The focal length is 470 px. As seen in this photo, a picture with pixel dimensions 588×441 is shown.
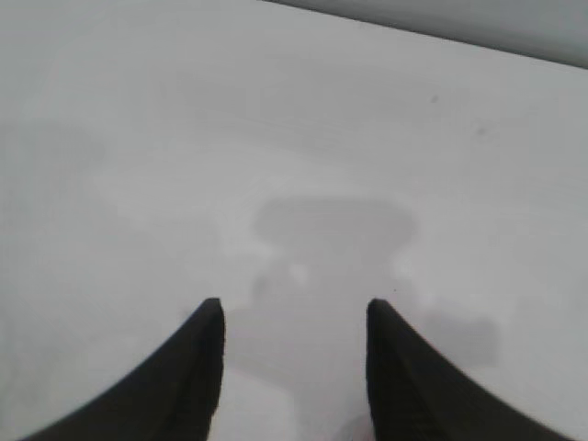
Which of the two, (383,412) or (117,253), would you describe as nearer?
(383,412)

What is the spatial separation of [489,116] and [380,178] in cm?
7.5

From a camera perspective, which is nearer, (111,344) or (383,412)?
(383,412)

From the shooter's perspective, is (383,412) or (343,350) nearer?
(383,412)

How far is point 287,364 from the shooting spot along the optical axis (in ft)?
0.899

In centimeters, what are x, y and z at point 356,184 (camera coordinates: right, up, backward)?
(3.6, 1.6, -28.6)

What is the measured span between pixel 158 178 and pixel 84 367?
12.1 centimetres

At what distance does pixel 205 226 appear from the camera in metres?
0.291

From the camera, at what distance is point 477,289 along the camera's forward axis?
0.887ft

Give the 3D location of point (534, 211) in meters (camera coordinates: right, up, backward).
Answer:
(0.137, -0.001, -0.274)

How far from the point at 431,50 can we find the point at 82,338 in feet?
0.910

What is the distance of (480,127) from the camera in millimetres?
284

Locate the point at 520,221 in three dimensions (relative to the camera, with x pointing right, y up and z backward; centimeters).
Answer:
(12.9, -0.7, -27.4)

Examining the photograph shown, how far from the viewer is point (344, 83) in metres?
0.297

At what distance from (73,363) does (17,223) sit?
0.096 m

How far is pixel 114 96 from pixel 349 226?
0.174m

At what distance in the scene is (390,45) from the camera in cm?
29.8

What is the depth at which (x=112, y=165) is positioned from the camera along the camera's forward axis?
0.991ft

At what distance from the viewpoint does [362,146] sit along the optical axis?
0.947ft

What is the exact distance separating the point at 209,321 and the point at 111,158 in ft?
0.749

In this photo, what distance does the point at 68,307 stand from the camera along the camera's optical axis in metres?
0.291
